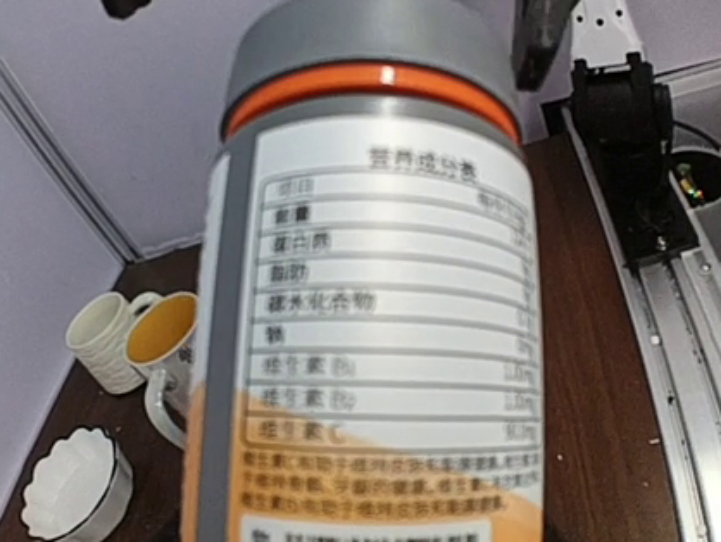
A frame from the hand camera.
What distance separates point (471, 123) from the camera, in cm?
7.4cm.
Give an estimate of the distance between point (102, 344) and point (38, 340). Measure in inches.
8.5in.
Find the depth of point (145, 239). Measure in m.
0.947m.
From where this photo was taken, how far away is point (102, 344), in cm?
60.6cm.
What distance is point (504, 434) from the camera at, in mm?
64mm.
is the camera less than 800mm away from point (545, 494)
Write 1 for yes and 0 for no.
1
